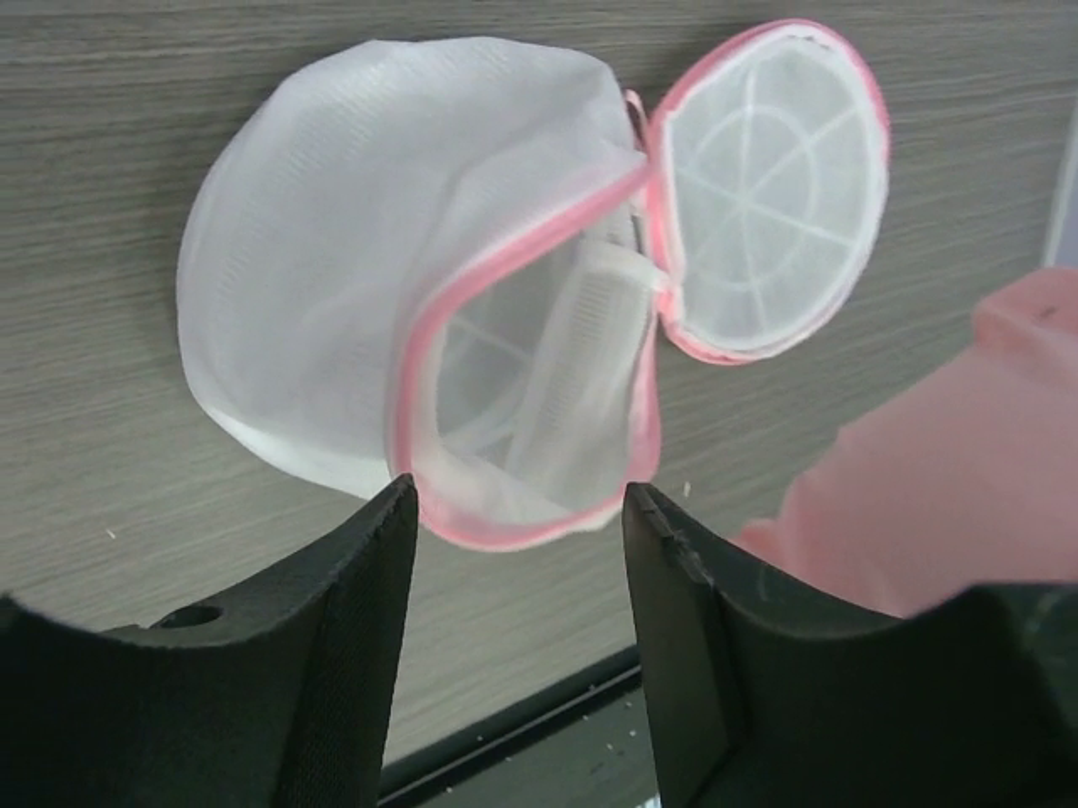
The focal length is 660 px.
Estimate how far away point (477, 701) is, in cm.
36.2
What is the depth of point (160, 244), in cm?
22.2
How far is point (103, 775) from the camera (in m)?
0.042
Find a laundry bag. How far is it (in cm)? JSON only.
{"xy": [342, 290], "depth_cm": 22.6}
